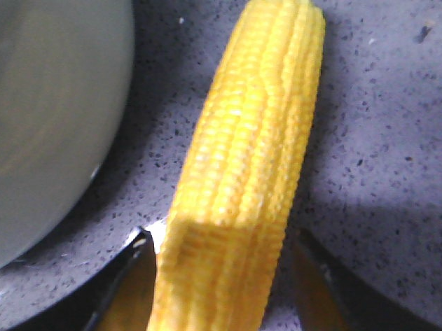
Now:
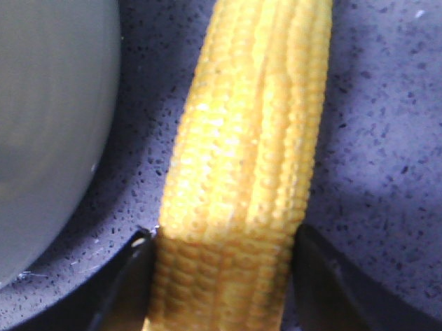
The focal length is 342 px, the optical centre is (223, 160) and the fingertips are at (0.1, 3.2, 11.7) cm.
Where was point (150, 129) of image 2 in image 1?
[153, 127]
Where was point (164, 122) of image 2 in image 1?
[165, 122]
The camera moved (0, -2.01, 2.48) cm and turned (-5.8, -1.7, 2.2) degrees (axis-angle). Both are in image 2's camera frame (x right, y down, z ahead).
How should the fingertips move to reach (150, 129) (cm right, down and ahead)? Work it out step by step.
In image 1: (153, 127)
Lens distortion: small
With the camera's turn undone = (153, 127) rotated by (5.8, 1.7, -2.2) degrees = (161, 94)
Shift in y = 94 − 129 = -35 px
Pixels from centre = 94 − 160 = -66 px
Depth = (focal length × move down − pixels from centre × move ahead) / shift = (342 × (-2.01) − (-66) × 2.48) / (-35) = (-687.42 − (-163.68)) / (-35) = -523.74 / (-35) = 15.0 cm
Right of the camera = (x − centre x) × depth / focal length = (150 − 223) × 15.0 / 342 = -3.2 cm
Down from the camera = (y − centre y) × depth / focal length = (129 − 160) × 15.0 / 342 = -1.4 cm
Offset = (right, down, depth) − fingertips = (-3.2, -1.4, 15.0) − (0.1, 3.2, 11.7) = (-3.3, -4.6, 3.3) cm
If I closed now, would that point be between the fingertips? no
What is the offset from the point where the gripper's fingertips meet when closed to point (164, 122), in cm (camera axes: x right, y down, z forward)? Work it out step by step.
In image 1: (165, 122)
Lens distortion: small
With the camera's turn undone = (165, 122) rotated by (5.8, 1.7, -2.2) degrees = (172, 89)
Shift in y = 89 − 122 = -33 px
Pixels from centre = 89 − 160 = -71 px
Depth = (focal length × move down − pixels from centre × move ahead) / shift = (342 × (-2.01) − (-71) × 2.48) / (-33) = (-687.42 − (-176.08)) / (-33) = -511.34 / (-33) = 15.5 cm
Right of the camera = (x − centre x) × depth / focal length = (164 − 223) × 15.5 / 342 = -2.7 cm
Down from the camera = (y − centre y) × depth / focal length = (122 − 160) × 15.5 / 342 = -1.7 cm
Offset = (right, down, depth) − fingertips = (-2.7, -1.7, 15.5) − (0.1, 3.2, 11.7) = (-2.8, -4.9, 3.8) cm
If I closed now, would that point be between the fingertips? no
